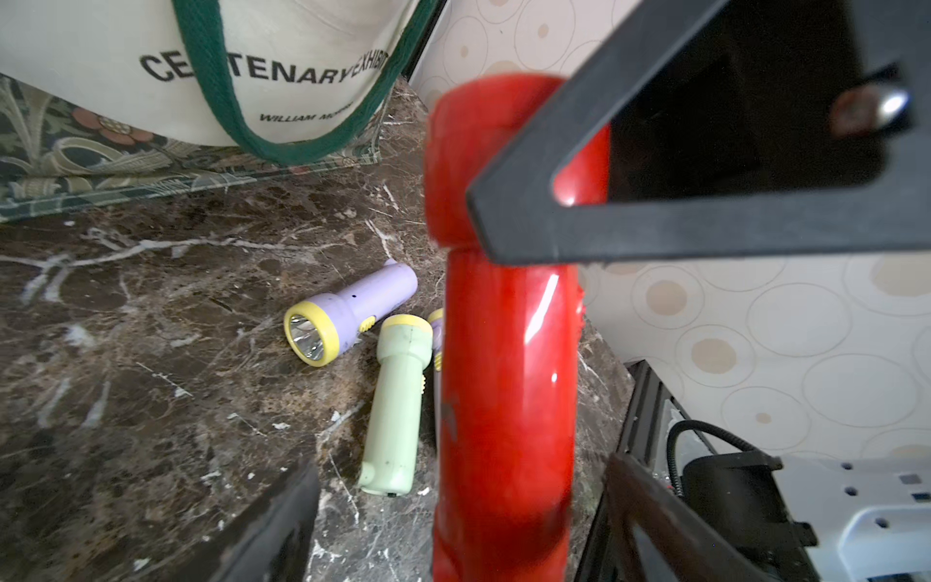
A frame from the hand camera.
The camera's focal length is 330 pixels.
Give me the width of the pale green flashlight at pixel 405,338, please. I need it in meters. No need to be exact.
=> 0.03
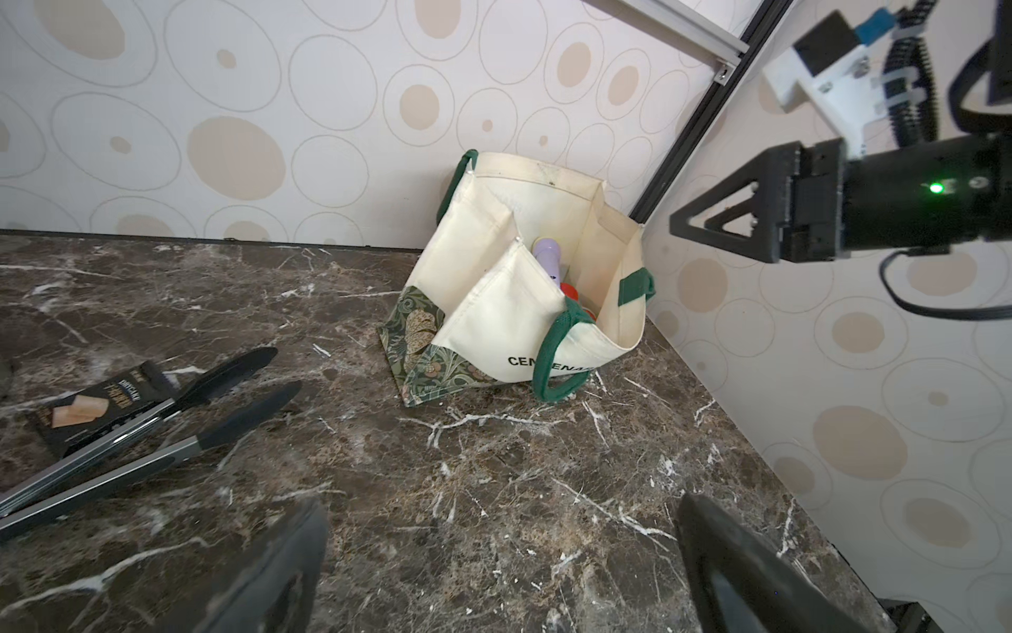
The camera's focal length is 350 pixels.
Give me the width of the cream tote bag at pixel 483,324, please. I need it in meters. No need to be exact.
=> 0.24
